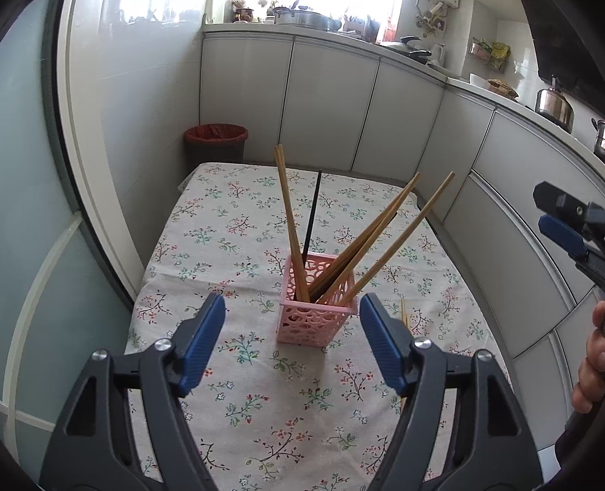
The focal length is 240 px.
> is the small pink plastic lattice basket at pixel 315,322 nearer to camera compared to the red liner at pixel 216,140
yep
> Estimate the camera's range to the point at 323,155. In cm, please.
112.5 centimeters
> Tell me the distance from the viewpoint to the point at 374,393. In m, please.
0.245 meters
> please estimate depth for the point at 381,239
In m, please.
0.464 meters
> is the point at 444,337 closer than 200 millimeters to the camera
nope
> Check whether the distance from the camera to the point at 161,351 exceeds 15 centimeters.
nope
